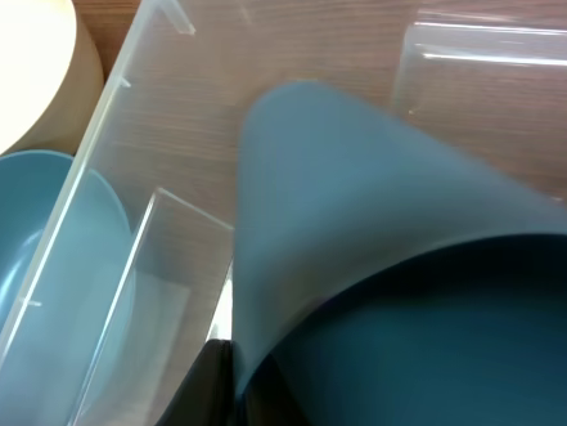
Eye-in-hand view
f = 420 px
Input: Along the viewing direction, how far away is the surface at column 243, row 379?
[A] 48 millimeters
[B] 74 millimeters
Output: B
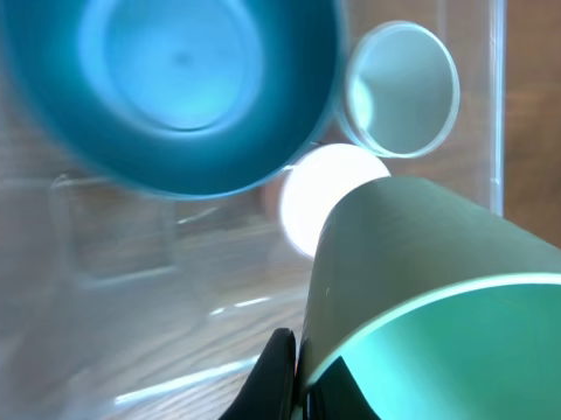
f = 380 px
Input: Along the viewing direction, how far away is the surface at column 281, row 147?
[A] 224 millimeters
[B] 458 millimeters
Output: A
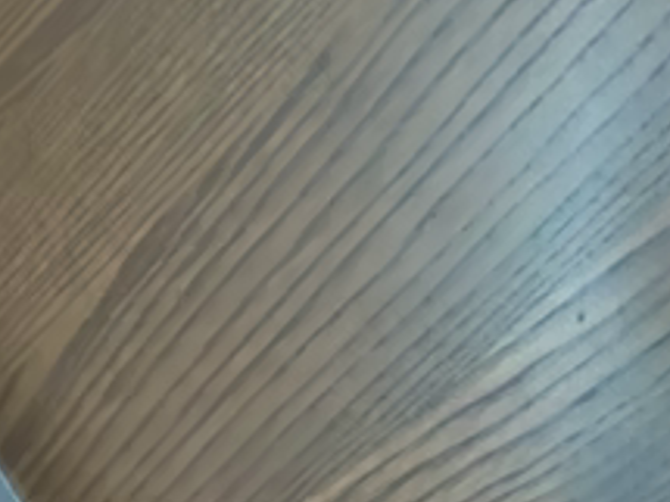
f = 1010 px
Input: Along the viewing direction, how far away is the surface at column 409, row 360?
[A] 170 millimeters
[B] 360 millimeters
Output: B
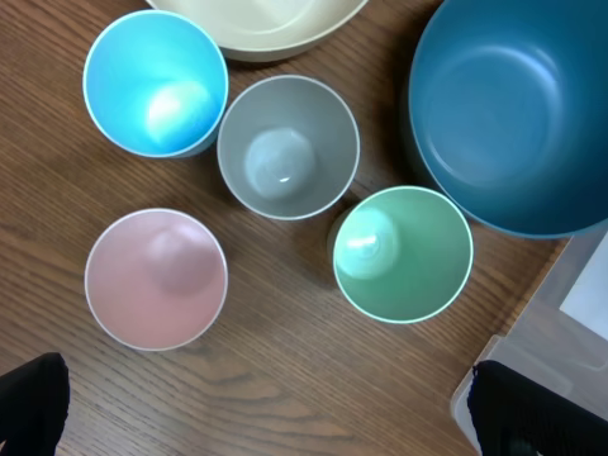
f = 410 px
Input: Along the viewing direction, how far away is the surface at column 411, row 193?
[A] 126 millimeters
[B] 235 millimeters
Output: B
